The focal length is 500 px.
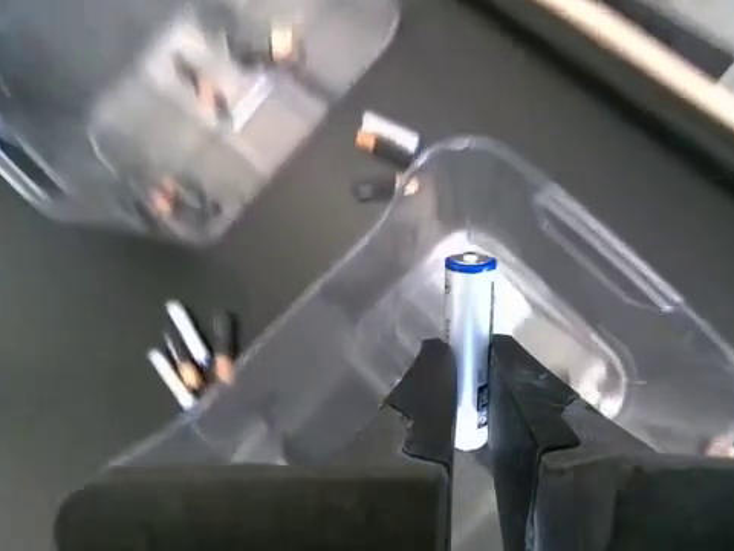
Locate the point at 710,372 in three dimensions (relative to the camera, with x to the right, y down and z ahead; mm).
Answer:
(195, 55, 266)

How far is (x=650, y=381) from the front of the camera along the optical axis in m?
0.273

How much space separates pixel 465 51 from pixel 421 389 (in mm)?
312

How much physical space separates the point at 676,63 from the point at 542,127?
0.084m

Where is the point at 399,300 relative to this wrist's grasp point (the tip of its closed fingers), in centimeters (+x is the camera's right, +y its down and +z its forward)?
(0.2, -0.3, 20.8)

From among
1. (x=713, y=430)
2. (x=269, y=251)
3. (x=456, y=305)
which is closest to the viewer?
(x=456, y=305)

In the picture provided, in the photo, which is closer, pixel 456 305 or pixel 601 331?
pixel 456 305

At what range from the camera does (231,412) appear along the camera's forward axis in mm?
330

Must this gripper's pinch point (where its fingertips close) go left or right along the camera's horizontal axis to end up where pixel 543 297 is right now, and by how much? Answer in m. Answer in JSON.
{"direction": "right", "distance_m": 0.088}

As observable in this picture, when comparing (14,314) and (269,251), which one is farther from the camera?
(14,314)

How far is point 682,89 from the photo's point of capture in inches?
10.71

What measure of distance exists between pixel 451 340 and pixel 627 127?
270 mm

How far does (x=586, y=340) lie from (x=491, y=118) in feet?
0.505

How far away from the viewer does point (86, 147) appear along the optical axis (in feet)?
1.290

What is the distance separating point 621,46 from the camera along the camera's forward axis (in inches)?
11.32

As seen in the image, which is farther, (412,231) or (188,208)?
(188,208)

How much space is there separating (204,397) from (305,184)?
0.511 ft

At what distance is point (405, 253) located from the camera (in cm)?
32.0

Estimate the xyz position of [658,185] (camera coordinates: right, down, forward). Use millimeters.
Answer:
(179, -55, 291)

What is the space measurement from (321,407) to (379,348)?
0.172ft

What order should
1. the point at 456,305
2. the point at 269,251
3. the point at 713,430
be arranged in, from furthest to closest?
the point at 269,251 → the point at 713,430 → the point at 456,305

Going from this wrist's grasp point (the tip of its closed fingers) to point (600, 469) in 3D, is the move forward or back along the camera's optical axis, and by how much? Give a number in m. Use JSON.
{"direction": "back", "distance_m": 0.057}

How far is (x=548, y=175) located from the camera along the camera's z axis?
30.8 centimetres

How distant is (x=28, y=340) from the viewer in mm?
376

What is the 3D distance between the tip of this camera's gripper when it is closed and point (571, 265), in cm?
21.6

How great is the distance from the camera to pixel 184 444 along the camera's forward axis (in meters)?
0.334

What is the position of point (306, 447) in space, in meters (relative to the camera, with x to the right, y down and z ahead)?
(-0.037, 0.107, 0.314)
